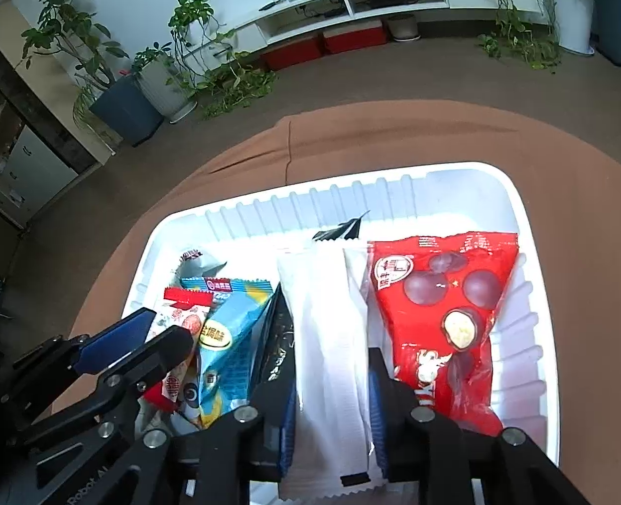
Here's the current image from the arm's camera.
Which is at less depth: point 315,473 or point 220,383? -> The nearer one is point 315,473.
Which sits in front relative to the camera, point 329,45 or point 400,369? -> I'd say point 400,369.
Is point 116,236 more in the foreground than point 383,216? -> No
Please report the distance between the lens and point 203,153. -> Roughly 140.8 cm from the viewpoint.
